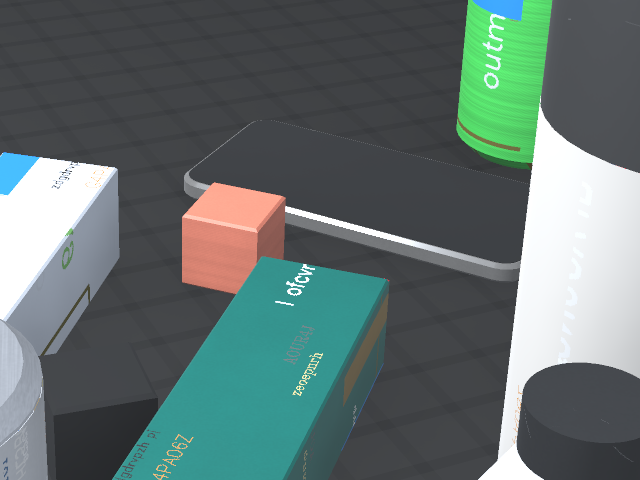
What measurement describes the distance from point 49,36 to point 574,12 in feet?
1.587

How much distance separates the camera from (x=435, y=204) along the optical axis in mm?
656

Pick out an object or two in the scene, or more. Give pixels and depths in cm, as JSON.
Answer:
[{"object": "phone", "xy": [377, 197], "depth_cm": 65.9}]

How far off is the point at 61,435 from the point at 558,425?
19.2cm

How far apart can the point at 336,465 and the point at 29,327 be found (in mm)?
109

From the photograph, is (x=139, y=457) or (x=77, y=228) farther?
(x=77, y=228)

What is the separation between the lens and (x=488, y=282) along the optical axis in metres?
0.620

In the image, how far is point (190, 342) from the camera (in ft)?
1.888

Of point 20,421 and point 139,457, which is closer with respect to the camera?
point 20,421

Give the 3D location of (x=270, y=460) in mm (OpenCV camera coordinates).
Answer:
(-14, 62, 460)

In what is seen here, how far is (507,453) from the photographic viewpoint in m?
0.366

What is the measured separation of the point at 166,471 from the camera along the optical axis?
1.487ft

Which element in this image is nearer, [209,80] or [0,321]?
[0,321]

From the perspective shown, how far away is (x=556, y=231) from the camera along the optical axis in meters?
0.393

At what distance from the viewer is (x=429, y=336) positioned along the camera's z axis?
585 millimetres

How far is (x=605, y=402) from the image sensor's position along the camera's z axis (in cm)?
35.1

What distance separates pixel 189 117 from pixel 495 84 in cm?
14.1

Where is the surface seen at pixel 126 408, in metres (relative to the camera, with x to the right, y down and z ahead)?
(-0.058, 0.050, 0.490)
